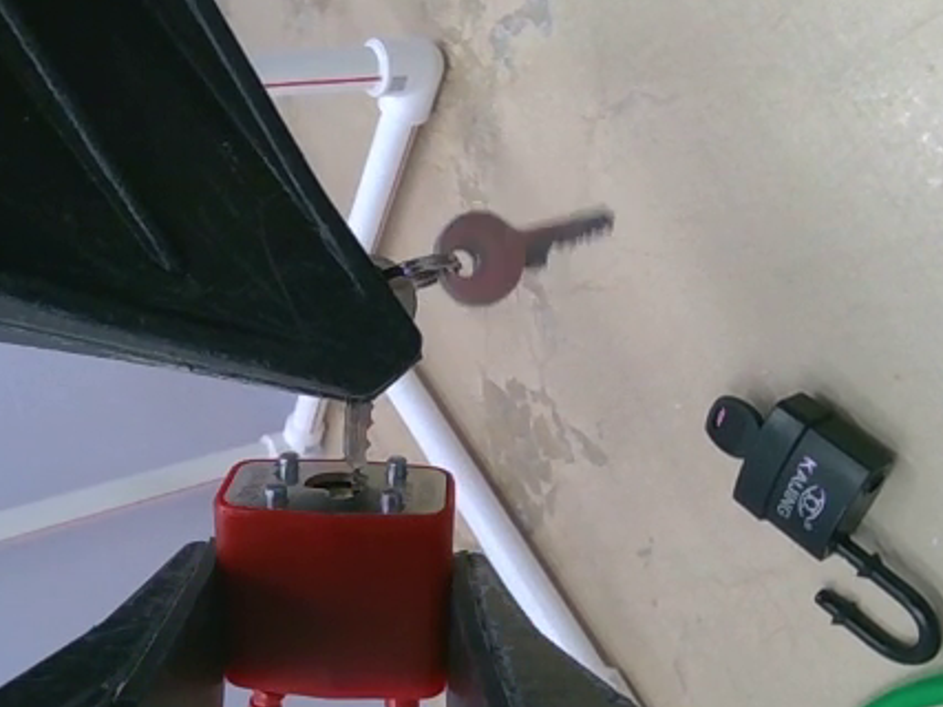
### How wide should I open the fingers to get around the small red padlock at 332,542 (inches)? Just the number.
1.2

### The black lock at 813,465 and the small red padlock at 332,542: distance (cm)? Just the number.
31.8

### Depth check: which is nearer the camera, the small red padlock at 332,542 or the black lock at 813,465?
small red padlock

